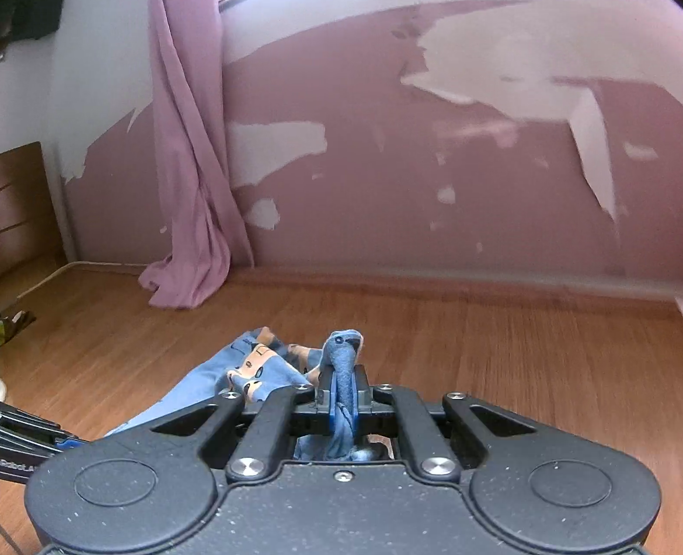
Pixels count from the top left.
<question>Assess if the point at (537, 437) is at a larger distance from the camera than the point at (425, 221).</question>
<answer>no</answer>
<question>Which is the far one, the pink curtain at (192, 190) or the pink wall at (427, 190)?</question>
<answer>pink curtain</answer>
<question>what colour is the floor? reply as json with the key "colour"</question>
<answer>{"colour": "brown"}</answer>
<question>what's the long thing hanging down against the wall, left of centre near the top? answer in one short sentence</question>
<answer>it's a curtain.</answer>
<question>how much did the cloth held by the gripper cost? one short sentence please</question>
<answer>i can't tell its price from the photo.</answer>
